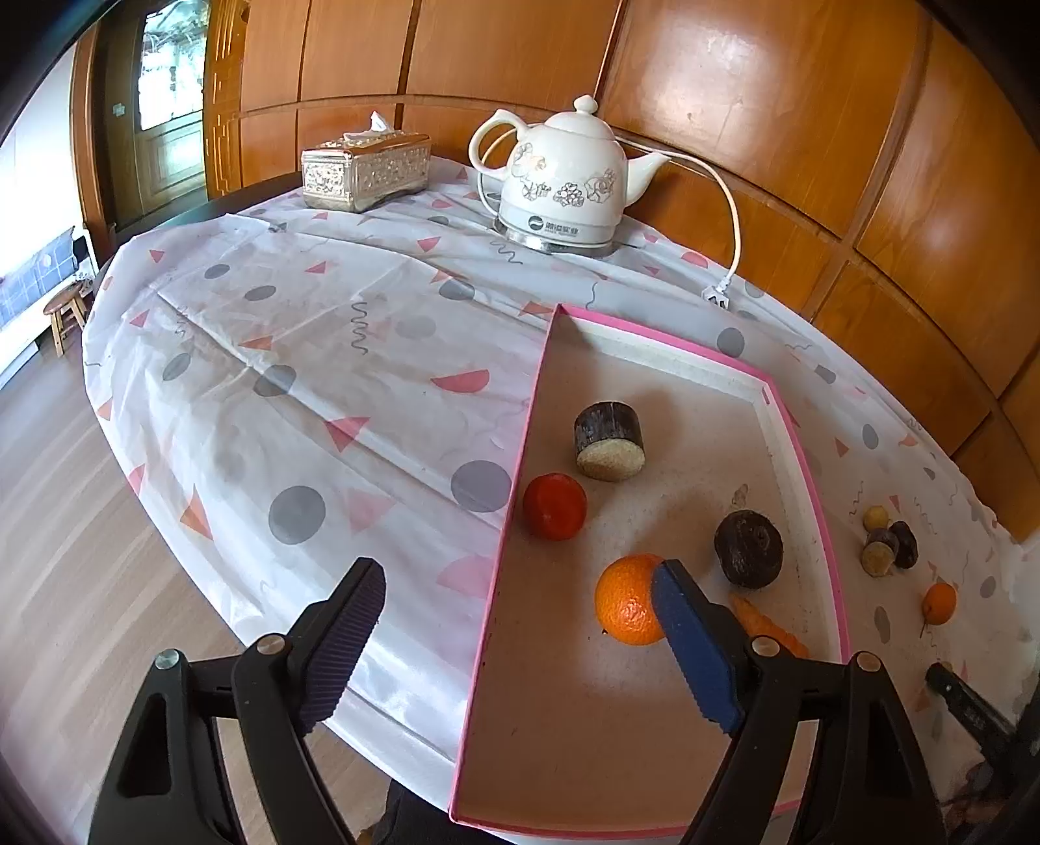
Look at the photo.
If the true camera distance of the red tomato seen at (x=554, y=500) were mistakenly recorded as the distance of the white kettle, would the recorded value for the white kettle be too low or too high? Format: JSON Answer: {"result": "too low"}
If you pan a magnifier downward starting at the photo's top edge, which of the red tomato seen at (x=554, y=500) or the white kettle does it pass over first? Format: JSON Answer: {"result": "the white kettle"}
